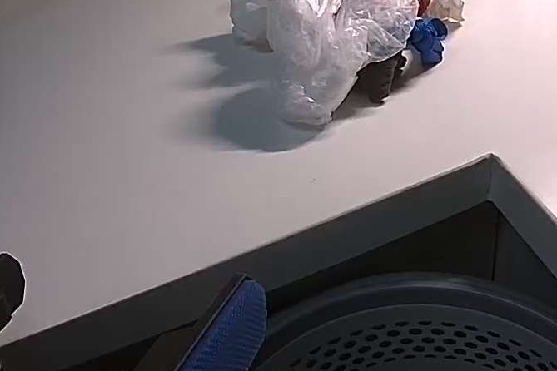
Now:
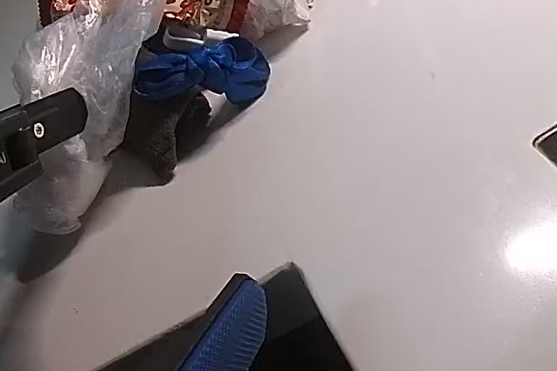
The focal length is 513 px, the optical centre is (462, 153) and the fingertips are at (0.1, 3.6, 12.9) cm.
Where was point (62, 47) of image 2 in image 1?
out of view
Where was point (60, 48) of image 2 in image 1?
out of view
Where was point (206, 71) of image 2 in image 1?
[424, 35]
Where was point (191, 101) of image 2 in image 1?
[399, 55]
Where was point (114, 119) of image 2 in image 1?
[365, 52]
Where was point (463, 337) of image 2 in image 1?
out of view
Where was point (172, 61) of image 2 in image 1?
[411, 22]
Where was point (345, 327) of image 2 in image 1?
[538, 189]
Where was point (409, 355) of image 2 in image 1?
out of view
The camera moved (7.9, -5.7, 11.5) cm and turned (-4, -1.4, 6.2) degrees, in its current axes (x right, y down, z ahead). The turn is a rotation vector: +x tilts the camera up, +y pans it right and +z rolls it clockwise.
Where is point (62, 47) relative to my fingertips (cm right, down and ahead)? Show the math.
Same point in image 1: out of view, so can't triangulate
Estimated depth ≈ 15.8 cm
Right of the camera ≈ -16.3 cm
Down from the camera ≈ -4.3 cm
From the fingertips = (right, down, depth) - fingertips = (-16.3, -4.3, 15.8) - (0.1, 3.6, 12.9) = (-16.4, -7.9, 2.9) cm
Would closing now pinch that exact spot? no
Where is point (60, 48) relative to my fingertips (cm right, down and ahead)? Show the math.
Same point in image 1: out of view, so can't triangulate
Estimated depth ≈ 15.7 cm
Right of the camera ≈ -16.3 cm
Down from the camera ≈ -4.2 cm
From the fingertips = (right, down, depth) - fingertips = (-16.3, -4.2, 15.7) - (0.1, 3.6, 12.9) = (-16.4, -7.8, 2.8) cm
Would closing now pinch that exact spot? no
